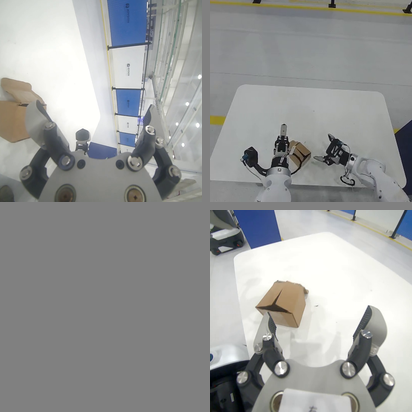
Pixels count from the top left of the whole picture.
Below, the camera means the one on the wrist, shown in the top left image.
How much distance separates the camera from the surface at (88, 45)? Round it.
approx. 6ft

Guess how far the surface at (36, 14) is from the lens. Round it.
approx. 1ft

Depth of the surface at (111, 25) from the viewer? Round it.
approx. 8ft

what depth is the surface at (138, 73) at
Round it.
approx. 10ft

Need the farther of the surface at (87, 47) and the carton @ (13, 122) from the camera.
the surface at (87, 47)

